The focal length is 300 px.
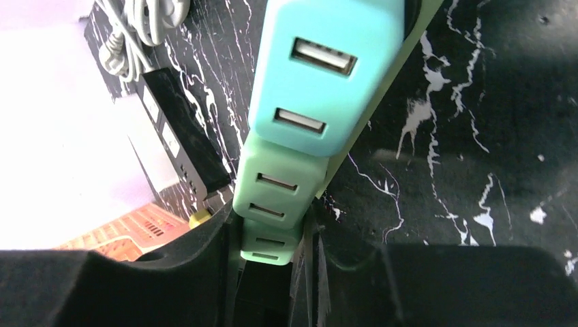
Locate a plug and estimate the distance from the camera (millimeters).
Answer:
(269, 248), 136 millimeters

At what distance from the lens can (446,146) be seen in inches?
5.50

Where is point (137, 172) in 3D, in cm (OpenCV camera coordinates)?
(-36.0, 1.3, 69.6)

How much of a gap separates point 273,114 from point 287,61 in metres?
0.017

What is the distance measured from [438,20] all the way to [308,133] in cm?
8.4

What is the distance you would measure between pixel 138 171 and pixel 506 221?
2.380 feet

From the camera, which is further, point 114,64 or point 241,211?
point 114,64

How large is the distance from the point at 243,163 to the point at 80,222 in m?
0.700

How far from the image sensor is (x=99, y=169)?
646 millimetres

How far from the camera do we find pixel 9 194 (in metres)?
0.555

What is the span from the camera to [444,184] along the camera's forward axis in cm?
14.8

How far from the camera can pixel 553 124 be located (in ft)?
0.352

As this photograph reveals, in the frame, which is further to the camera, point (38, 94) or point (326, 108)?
point (38, 94)

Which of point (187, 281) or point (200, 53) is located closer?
point (187, 281)

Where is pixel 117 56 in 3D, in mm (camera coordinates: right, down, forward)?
(-209, -134, 356)

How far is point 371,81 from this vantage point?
7.1cm

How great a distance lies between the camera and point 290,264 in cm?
24.9

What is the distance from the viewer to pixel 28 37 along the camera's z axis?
0.552m
